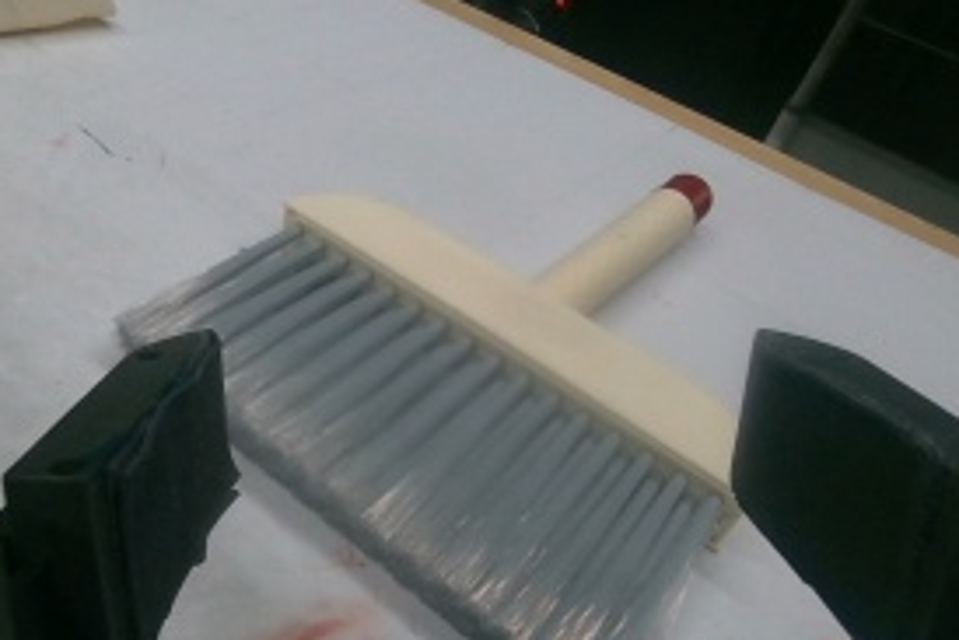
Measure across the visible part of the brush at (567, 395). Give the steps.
Actual size ≈ 15.2 cm
Edges: (327, 197), (726, 526)
Size in the image = √((726 - 327)² + (526 - 197)²) = 517 px
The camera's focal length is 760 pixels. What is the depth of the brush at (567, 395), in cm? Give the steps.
Distance = focal length · actual size / size in the image = 760 · 15.2 / 517 = 22.3 cm
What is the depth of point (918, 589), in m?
0.070
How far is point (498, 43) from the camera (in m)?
0.473
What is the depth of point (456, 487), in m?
0.182
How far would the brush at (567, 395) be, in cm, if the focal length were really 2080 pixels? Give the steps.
Distance = focal length · actual size / size in the image = 2080 · 15.2 / 517 = 61.2 cm
